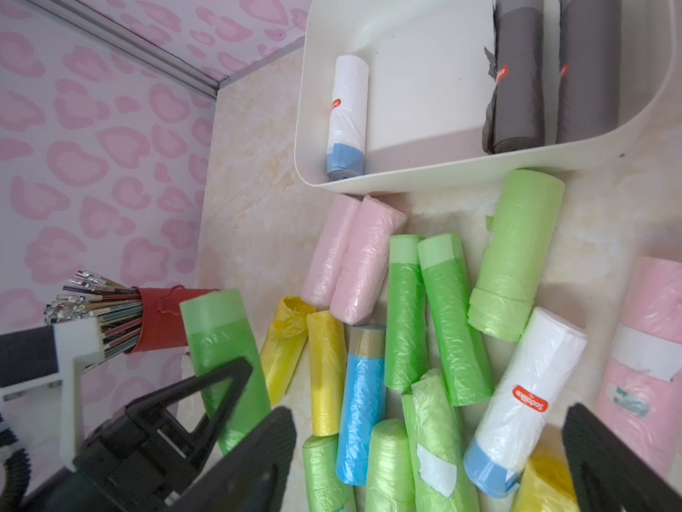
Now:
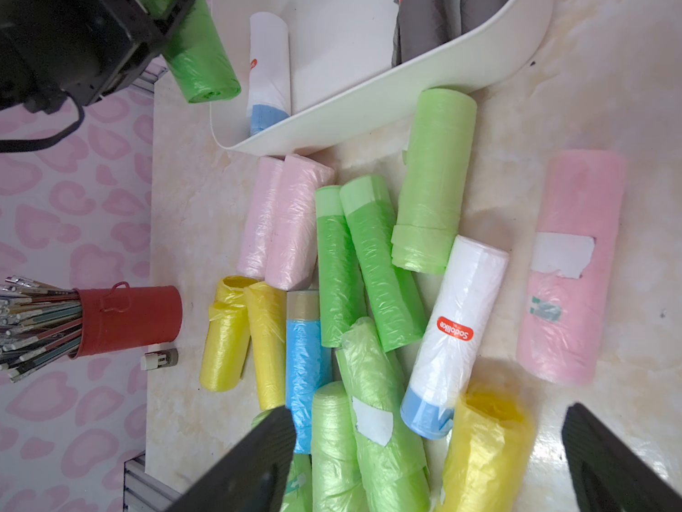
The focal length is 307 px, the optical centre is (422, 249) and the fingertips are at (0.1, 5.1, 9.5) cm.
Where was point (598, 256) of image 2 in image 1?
out of view
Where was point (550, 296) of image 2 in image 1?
[638, 393]
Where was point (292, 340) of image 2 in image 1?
[354, 375]
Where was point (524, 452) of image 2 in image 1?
out of view
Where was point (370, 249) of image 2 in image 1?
[446, 305]
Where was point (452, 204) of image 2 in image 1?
[534, 278]
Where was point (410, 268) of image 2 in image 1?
[489, 333]
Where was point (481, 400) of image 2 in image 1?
[543, 466]
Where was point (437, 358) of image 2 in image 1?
[510, 424]
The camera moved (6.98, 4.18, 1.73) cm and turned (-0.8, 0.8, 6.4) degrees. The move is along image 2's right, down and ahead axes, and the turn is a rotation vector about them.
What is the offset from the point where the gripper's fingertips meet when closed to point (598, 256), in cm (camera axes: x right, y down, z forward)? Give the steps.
In image 1: out of view, so can't triangulate
Depth ≈ 17.9 cm
Right of the camera = (x - centre x) · depth / focal length = (598 - 422) · 17.9 / 307 = 10.3 cm
Down from the camera = (y - centre y) · depth / focal length = (256 - 249) · 17.9 / 307 = 0.4 cm
From the fingertips = (right, down, depth) - fingertips = (10.3, 0.4, 17.9) - (0.1, 5.1, 9.5) = (10.2, -4.7, 8.4) cm
Between the fingers? no
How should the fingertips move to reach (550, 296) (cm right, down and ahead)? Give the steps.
In image 1: (638, 393)
Lens distortion: small
With the camera's turn undone = (638, 393) rotated by (0.8, -0.8, -6.4) degrees = (645, 362)
Parallax in x = 645 - 550 = 95 px
Pixels from centre = 645 - 422 = 223 px
Depth = (focal length · move right - pixels from centre · move ahead) / parallax = (307 · 6.98 - 223 · 1.73) / 95 = (2142.86 - 385.79) / 95 = 1757.07 / 95 = 18.5 cm
Right of the camera ≈ 7.7 cm
Down from the camera ≈ 2.6 cm
From the fingertips = (right, down, depth) - fingertips = (7.7, 2.6, 18.5) - (0.1, 5.1, 9.5) = (7.6, -2.5, 9.0) cm
Between the fingers? no
